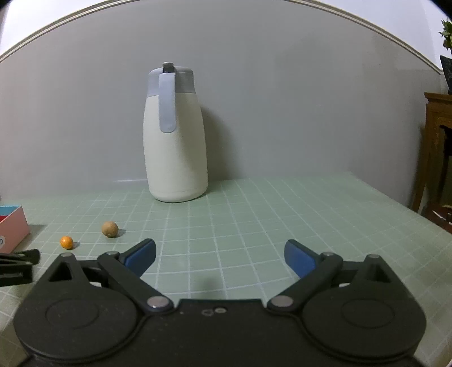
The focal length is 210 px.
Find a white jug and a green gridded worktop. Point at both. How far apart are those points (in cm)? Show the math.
White jug: pixel (175, 141), depth ≈ 37.4 cm
Green gridded worktop: pixel (254, 220), depth ≈ 34.3 cm
Offset in the image plane ≈ 19.8 cm
Depth offset = 37.4 - 34.3 = 3.1 cm
Total distance = √(offset in the image plane² + depth offset²) = √(19.8² + 3.1²) = 20.0 cm
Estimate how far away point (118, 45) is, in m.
0.41
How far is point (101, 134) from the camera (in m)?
0.48
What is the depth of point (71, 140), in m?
0.47
